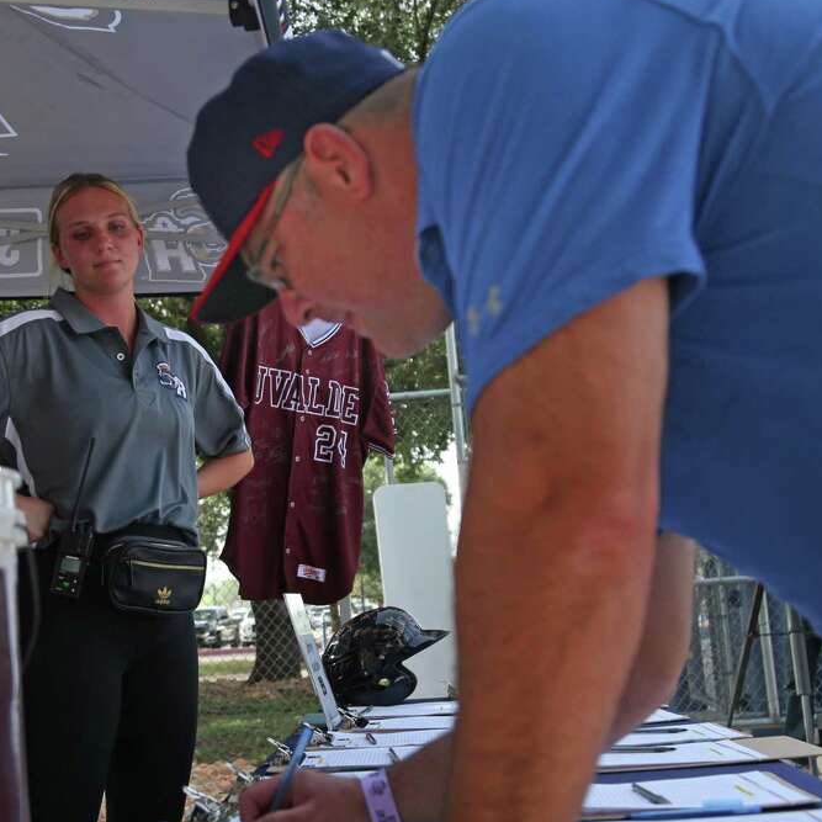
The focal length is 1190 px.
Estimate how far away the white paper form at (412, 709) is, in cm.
322.4
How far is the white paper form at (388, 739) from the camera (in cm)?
252.5
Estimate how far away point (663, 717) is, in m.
2.711
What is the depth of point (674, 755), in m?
1.994
